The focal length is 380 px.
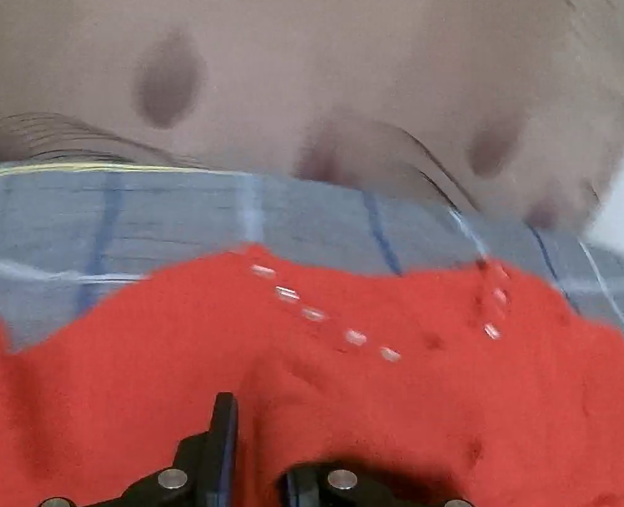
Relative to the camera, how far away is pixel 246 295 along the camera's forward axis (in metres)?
0.21

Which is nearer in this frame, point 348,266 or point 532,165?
point 348,266

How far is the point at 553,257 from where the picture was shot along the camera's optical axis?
356mm

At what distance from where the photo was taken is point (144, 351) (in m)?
0.16

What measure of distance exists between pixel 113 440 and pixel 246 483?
62 millimetres

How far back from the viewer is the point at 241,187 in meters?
0.29

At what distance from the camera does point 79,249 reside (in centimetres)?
21.8

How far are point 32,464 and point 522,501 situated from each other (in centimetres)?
21.5

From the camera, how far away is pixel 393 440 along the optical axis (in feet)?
0.52

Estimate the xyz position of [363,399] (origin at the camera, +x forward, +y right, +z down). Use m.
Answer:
(0.172, 0.026, 0.068)

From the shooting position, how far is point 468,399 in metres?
0.18

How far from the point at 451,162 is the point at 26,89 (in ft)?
1.20

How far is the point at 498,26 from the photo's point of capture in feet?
0.78

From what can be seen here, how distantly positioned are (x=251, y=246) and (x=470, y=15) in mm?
245

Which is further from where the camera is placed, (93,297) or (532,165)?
(532,165)

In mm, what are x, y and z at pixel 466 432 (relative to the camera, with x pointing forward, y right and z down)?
(166, 81, 86)

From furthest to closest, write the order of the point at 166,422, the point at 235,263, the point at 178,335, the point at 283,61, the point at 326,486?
1. the point at 283,61
2. the point at 235,263
3. the point at 178,335
4. the point at 166,422
5. the point at 326,486

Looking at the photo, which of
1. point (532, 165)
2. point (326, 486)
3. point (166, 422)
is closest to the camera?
point (326, 486)

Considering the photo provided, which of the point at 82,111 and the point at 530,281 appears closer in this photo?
the point at 82,111

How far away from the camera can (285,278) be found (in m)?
0.23

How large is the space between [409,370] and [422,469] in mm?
57

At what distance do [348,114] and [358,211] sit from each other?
0.08m

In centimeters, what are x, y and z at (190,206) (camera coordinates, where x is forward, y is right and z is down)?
(26.8, -8.7, -3.5)
